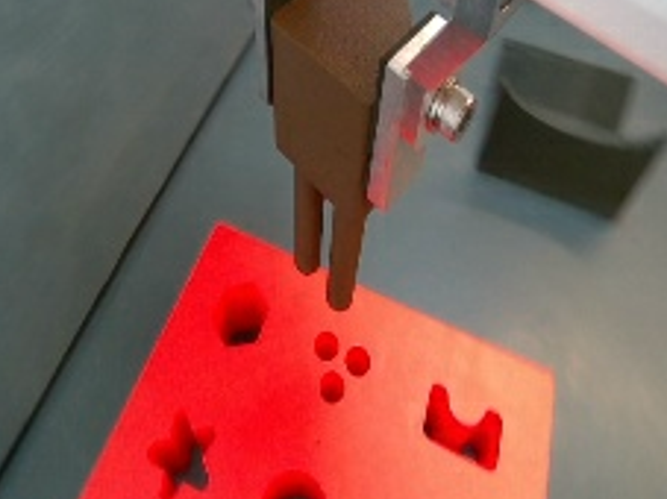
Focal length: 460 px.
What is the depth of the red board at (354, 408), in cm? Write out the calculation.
Actual size ≈ 24.5 cm
Edges: (127, 408), (550, 408)
Size in pixels = 550 − 127 = 423 px
Depth = focal length × actual size ÷ size in pixels = 460 × 24.5 ÷ 423 = 26.6 cm
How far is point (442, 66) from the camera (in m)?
0.104
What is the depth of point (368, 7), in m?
0.137
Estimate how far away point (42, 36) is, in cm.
33.9
